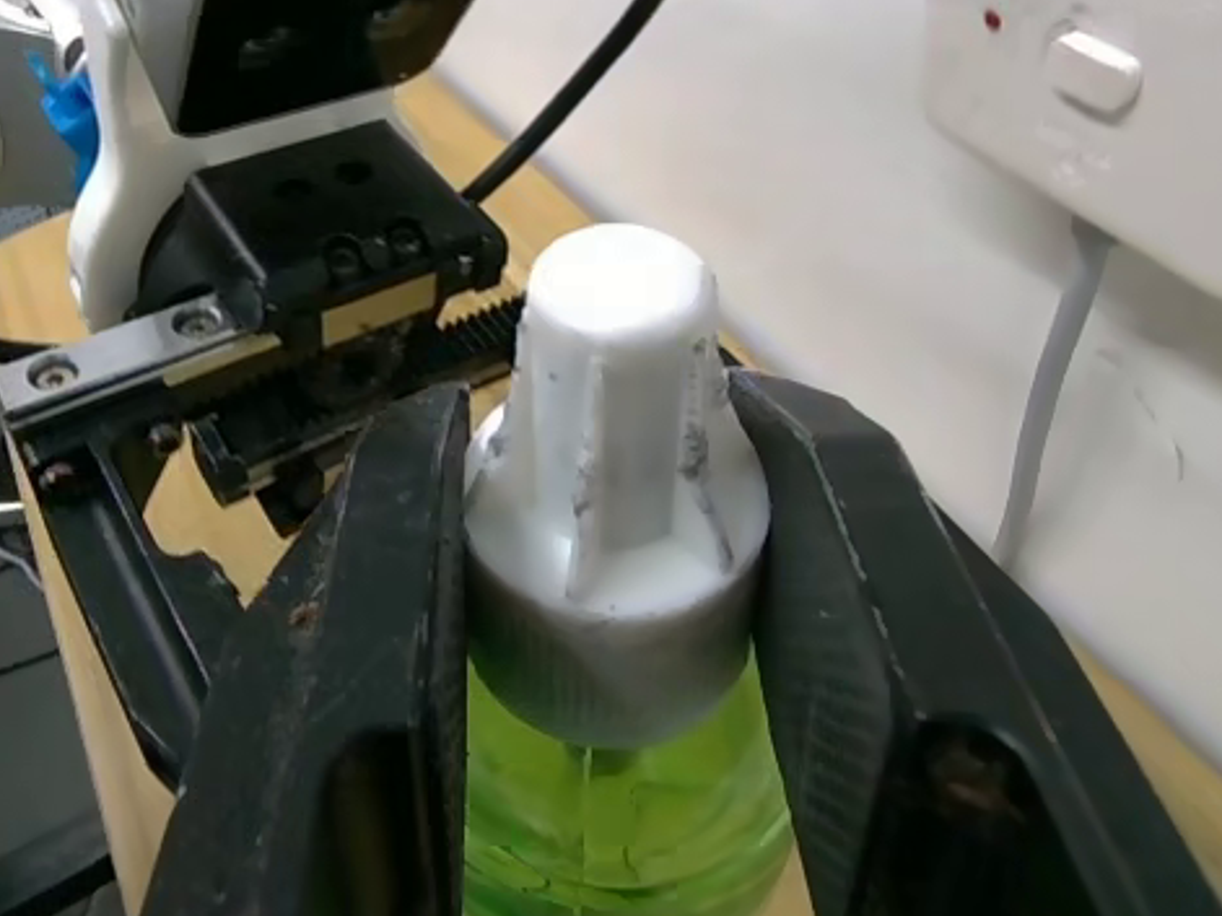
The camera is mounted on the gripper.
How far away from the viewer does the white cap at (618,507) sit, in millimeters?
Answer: 76 millimeters.
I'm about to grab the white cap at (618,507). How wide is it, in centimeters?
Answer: 2.4 centimeters.
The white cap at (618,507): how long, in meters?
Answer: 0.043 meters.
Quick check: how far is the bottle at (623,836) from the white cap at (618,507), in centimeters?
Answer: 4.3 centimeters.
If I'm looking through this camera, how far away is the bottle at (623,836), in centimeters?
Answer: 9.8 centimeters.
